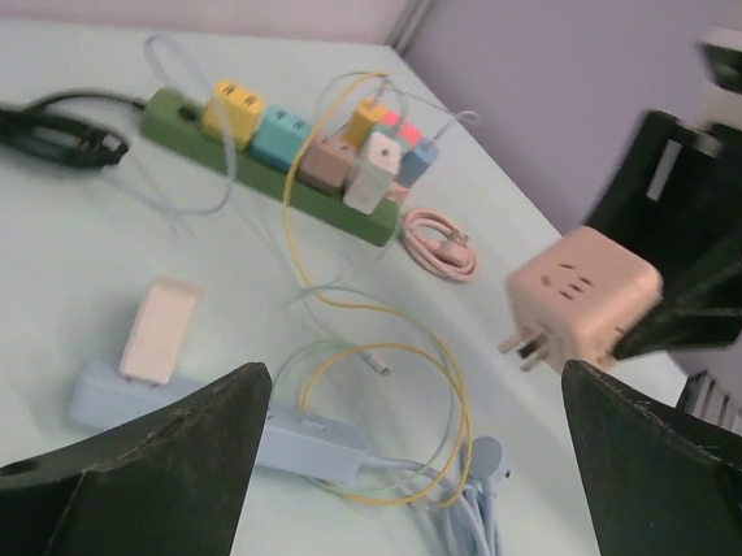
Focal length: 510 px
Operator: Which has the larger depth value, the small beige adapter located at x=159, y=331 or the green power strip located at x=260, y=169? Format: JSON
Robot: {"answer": "green power strip"}
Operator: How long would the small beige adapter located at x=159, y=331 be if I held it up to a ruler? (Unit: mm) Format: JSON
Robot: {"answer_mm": 63}
